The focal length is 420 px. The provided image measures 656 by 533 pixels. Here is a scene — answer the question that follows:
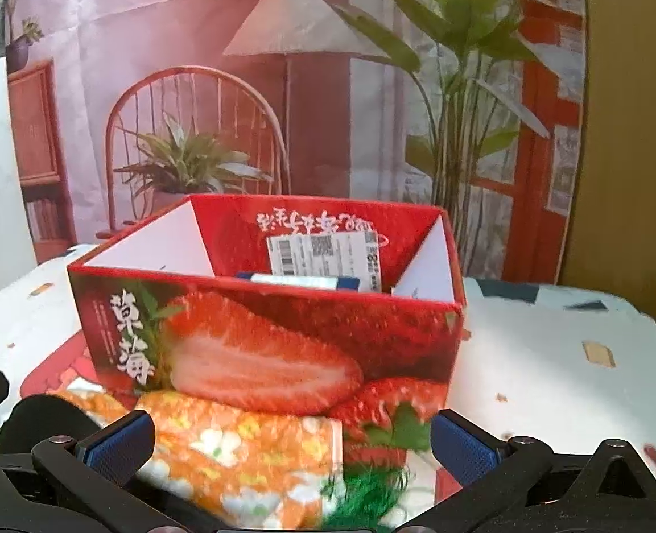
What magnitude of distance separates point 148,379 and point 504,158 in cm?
62.8

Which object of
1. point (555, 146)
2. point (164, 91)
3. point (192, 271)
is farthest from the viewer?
point (164, 91)

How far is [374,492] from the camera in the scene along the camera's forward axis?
0.25 m

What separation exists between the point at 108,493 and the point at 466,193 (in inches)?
28.31

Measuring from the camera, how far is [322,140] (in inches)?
28.65

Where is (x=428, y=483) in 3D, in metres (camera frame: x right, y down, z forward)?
(0.076, 0.156, 0.275)

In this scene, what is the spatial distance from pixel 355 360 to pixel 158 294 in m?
0.15

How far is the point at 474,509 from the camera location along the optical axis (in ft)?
0.20

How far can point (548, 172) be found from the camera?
650 millimetres

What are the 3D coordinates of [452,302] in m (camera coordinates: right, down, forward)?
(0.077, 0.021, 0.255)

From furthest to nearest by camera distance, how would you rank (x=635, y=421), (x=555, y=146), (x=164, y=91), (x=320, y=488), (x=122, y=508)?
(x=164, y=91), (x=555, y=146), (x=635, y=421), (x=320, y=488), (x=122, y=508)

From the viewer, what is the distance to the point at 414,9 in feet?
1.97

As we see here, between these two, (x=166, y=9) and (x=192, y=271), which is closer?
(x=192, y=271)

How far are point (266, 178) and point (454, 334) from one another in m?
0.59

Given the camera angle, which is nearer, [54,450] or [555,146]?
[54,450]

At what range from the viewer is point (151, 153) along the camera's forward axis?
0.81 meters

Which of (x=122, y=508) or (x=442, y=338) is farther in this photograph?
(x=442, y=338)

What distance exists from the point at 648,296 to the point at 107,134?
1.15 meters

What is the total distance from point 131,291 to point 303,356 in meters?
0.14

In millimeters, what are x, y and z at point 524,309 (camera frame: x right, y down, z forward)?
(265, 51, 526)

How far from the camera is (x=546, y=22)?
0.55 metres

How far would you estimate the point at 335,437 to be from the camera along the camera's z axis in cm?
29.2

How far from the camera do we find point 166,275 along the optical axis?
0.29 meters
